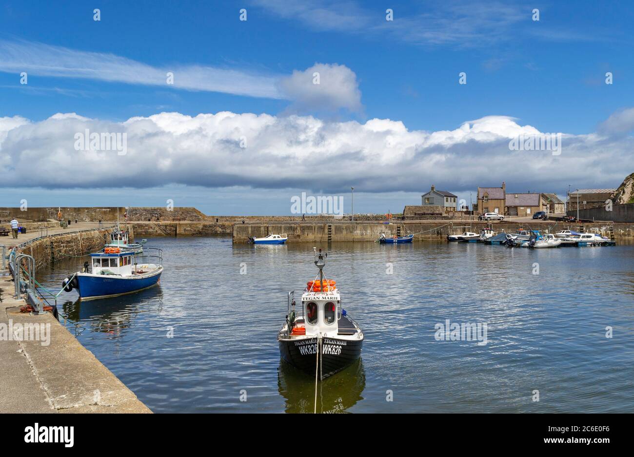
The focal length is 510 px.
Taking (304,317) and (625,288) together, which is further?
(625,288)

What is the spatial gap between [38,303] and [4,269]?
550 inches

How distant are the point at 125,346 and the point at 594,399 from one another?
16581 millimetres

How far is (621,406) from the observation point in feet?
46.8

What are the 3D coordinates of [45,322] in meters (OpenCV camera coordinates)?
(-8.90, 3.07, 16.70)

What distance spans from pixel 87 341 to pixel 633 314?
26025 mm

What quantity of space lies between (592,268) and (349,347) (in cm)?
3866

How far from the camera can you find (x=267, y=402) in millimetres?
14664

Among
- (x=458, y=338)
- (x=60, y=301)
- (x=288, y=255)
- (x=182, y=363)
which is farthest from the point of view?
(x=288, y=255)

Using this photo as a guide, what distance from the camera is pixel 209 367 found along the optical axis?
57.8ft

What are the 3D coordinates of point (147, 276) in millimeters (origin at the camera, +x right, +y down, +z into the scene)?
(-10928, 3098, 32906)

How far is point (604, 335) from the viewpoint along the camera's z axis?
21.6 m

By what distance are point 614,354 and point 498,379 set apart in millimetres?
5829

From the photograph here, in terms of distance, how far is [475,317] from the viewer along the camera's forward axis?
25688 millimetres

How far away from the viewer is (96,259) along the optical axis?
101 feet

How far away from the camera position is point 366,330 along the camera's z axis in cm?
2264

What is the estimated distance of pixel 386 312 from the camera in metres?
26.7

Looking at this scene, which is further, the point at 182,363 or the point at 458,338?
the point at 458,338

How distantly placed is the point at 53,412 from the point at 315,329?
845cm

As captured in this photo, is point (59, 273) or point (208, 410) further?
point (59, 273)

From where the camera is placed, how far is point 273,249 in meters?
70.3

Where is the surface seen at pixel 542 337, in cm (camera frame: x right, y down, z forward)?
(955, 460, 2161)

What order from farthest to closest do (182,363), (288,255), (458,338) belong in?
1. (288,255)
2. (458,338)
3. (182,363)
